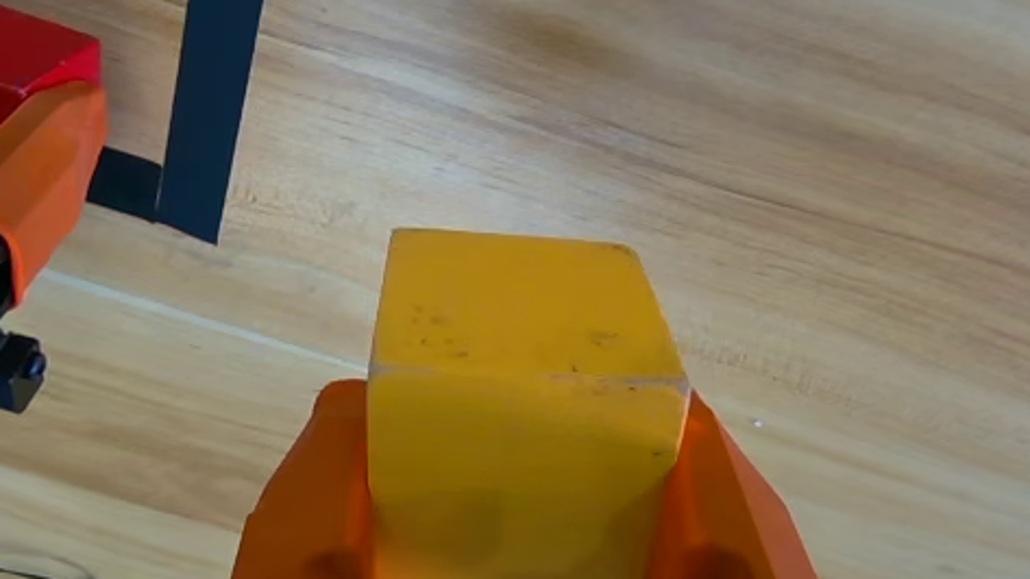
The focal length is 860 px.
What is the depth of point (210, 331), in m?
0.284
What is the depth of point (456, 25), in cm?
22.9
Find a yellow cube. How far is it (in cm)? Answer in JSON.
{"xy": [528, 390], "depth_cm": 11.5}
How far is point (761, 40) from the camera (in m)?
0.224
